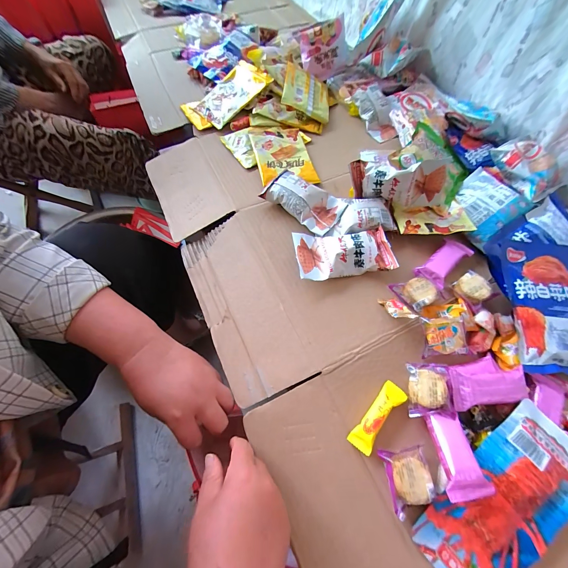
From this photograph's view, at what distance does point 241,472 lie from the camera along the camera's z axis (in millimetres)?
245

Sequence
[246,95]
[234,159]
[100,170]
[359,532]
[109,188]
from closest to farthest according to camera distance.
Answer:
[359,532] → [234,159] → [246,95] → [100,170] → [109,188]

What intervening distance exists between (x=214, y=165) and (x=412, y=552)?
610 millimetres

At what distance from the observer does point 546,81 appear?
1.364ft

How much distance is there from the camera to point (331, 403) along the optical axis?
314 mm

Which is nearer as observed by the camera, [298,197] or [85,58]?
[298,197]

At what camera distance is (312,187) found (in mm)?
411

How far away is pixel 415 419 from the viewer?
0.996 ft

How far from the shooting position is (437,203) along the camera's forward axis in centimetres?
41.4

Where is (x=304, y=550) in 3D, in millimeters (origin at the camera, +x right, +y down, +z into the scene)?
(21, 280, 271)

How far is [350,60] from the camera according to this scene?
1.877 feet

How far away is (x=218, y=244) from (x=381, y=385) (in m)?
0.315

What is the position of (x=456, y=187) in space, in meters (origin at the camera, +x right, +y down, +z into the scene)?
(0.298, -0.167, 0.447)

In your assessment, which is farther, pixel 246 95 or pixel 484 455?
pixel 246 95

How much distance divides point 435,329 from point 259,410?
0.794ft

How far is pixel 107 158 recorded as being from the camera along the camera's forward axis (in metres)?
0.756

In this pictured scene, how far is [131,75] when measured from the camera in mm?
658

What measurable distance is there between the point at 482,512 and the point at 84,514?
1.514 ft

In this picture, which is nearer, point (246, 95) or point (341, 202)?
point (341, 202)

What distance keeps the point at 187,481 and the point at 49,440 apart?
0.428m

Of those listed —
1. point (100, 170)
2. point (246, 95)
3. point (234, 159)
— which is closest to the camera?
point (234, 159)

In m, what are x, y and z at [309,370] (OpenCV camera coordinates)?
(0.032, 0.109, 0.326)

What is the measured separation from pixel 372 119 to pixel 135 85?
1.874 ft
